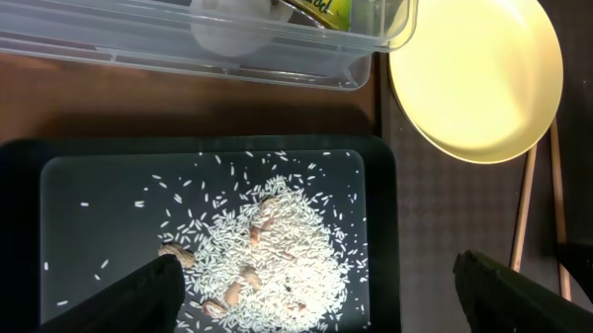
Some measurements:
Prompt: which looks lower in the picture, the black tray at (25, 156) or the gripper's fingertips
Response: the gripper's fingertips

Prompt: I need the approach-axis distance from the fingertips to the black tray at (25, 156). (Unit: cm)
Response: approximately 11.7cm

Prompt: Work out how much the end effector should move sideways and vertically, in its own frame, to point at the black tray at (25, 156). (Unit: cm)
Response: 19.2cm to the left, then 2.1cm down

